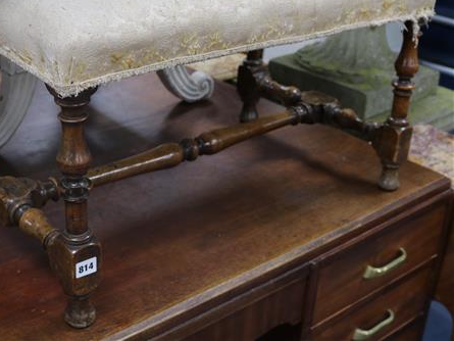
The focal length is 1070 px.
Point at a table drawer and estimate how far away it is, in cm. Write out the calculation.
Location: (376, 261)
Edge pixels: (314, 306), (445, 214)
Apparent span = sqrt((445 - 314)**2 + (306 - 214)**2) = 160 px
Actual span ~ 31.2 cm
Distance from the camera = focal length * actual span / apparent span = 1070 * 31.2 / 160 = 208.7 cm
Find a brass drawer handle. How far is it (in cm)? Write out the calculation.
Location: (386, 268)
Edge pixels: (363, 278), (406, 255)
Apparent span = sqrt((406 - 363)**2 + (278 - 255)**2) = 49 px
Actual span ~ 9.4 cm
Distance from the camera = focal length * actual span / apparent span = 1070 * 9.4 / 49 = 205.3 cm
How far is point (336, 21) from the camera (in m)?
1.851
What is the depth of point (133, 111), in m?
2.535
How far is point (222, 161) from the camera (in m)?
2.270
